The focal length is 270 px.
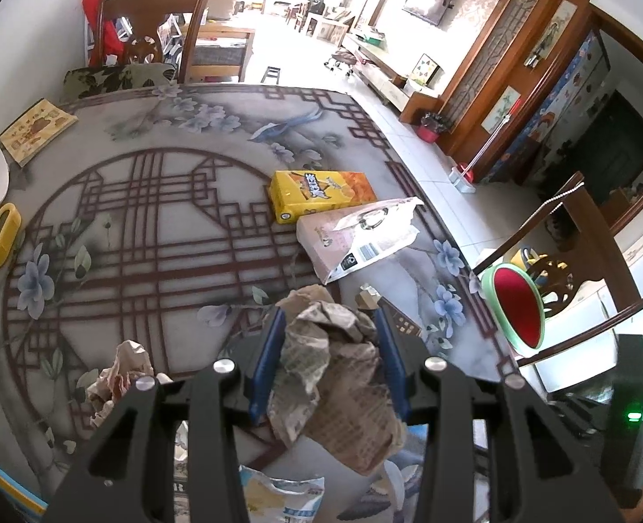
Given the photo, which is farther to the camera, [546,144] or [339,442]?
[546,144]

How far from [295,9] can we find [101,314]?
18.690 feet

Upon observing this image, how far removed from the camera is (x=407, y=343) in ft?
0.301

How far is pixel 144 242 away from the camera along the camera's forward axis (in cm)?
26.1

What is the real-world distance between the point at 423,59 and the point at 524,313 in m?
2.952

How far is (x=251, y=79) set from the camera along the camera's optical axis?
202.0 cm

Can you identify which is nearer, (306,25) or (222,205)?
(222,205)

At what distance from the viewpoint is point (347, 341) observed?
10.8cm

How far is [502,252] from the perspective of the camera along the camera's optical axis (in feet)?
2.252

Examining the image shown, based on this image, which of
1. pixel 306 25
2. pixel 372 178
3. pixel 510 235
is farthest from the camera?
pixel 306 25

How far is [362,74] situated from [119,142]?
3.317m

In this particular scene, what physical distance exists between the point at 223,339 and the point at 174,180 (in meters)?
0.220

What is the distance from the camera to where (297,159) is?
40.7 cm

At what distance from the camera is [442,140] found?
7.599ft

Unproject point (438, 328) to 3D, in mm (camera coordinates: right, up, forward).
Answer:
(148, -88, 321)

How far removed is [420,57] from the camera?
2.327 meters

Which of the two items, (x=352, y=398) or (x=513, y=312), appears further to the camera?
(x=513, y=312)

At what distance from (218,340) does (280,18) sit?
6066 millimetres

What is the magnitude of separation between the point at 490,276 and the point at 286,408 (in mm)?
593

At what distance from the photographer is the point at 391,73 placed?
2.346m

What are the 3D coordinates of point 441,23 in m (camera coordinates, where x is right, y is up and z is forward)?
(1.276, 2.551, 1.900)

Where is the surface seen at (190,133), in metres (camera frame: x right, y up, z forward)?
(-0.214, 0.202, 0.372)

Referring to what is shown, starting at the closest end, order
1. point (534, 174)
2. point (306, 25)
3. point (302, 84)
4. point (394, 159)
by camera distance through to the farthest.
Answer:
1. point (394, 159)
2. point (302, 84)
3. point (534, 174)
4. point (306, 25)
